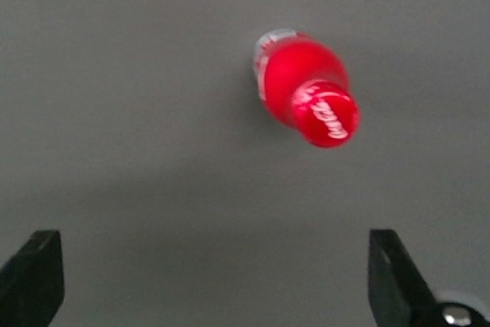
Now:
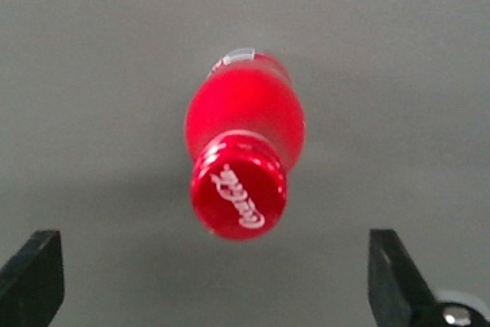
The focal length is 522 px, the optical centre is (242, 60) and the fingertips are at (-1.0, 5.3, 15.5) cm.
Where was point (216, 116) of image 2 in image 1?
[292, 73]
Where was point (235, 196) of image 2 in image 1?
[327, 118]
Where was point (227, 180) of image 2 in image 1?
[322, 108]
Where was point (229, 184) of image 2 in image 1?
[323, 110]
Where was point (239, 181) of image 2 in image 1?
[331, 108]
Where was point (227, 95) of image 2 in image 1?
[295, 58]
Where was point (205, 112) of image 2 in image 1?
[280, 72]
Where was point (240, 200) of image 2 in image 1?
[331, 121]
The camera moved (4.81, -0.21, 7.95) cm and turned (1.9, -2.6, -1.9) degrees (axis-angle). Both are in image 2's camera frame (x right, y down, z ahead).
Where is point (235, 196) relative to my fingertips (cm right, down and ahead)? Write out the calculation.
In image 1: (327, 118)
Lens distortion: small
Corrected for the turn = (327, 118) rotated by (-1.9, 2.6, 1.9) degrees = (350, 139)
Shift in x = 350 - 235 = 115 px
Pixels from centre = 350 - 242 = 108 px
Depth = (focal length * move right - pixels from centre * move ahead) / shift = (522 * 4.81 - 108 * 7.95) / 115 = (2510.82 - 858.6) / 115 = 1652.22 / 115 = 14.4 cm
Right of the camera = (x - centre x) * depth / focal length = (235 - 242) * 14.4 / 522 = -0.2 cm
Down from the camera = (y - centre y) * depth / focal length = (196 - 60) * 14.4 / 522 = 3.8 cm
Offset = (right, down, depth) - fingertips = (-0.2, 3.8, 14.4) - (-1.0, 5.3, 15.5) = (0.8, -1.5, -1.1) cm
Between the fingers? maybe
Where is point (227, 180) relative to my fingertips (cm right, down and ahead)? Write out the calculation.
In image 1: (322, 108)
Lens distortion: small
Corrected for the turn = (322, 108) rotated by (-1.9, 2.6, 1.9) degrees = (345, 129)
Shift in x = 345 - 227 = 118 px
Pixels from centre = 345 - 242 = 103 px
Depth = (focal length * move right - pixels from centre * move ahead) / shift = (522 * 4.81 - 103 * 7.95) / 118 = (2510.82 - 818.85) / 118 = 1691.97 / 118 = 14.3 cm
Right of the camera = (x - centre x) * depth / focal length = (227 - 242) * 14.3 / 522 = -0.4 cm
Down from the camera = (y - centre y) * depth / focal length = (180 - 60) * 14.3 / 522 = 3.3 cm
Offset = (right, down, depth) - fingertips = (-0.4, 3.3, 14.3) - (-1.0, 5.3, 15.5) = (0.6, -2.0, -1.2) cm
Between the fingers? no
